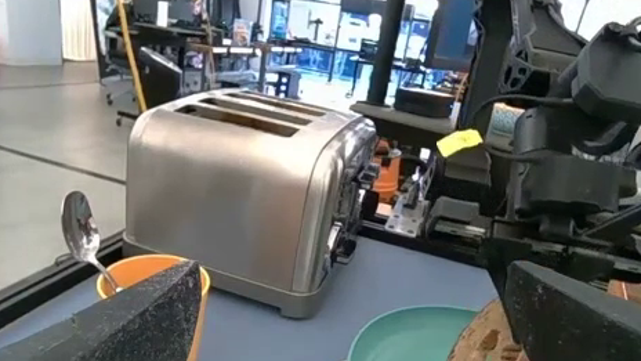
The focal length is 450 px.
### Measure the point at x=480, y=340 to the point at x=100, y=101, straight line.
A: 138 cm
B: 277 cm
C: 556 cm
C

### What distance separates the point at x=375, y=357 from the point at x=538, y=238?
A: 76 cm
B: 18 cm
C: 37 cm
B

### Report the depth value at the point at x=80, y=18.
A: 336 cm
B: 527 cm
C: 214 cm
B

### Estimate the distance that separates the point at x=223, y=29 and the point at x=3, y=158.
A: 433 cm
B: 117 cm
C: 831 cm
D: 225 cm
D

